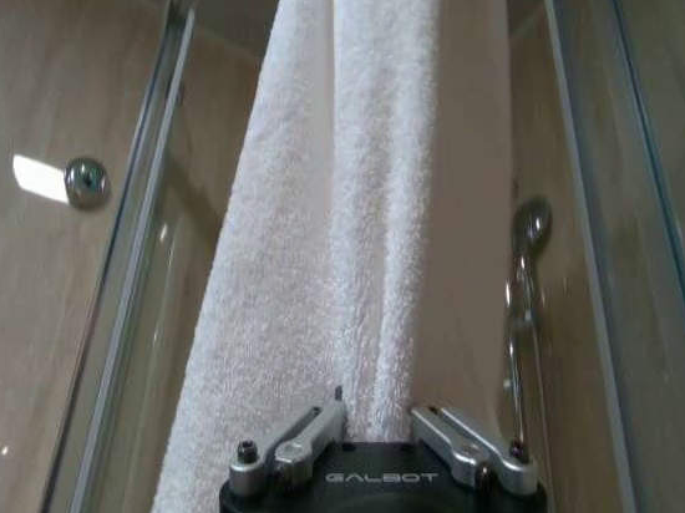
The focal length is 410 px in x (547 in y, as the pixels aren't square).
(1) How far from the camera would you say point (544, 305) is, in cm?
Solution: It's 84.3 centimetres away.
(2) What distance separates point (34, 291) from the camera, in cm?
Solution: That's 82.8 centimetres.
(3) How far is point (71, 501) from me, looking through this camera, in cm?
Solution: I'd estimate 41.7 centimetres.
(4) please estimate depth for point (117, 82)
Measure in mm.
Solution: 1033 millimetres.
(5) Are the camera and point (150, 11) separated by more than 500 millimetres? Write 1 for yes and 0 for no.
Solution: 1
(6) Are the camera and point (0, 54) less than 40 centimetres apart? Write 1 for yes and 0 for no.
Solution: 0
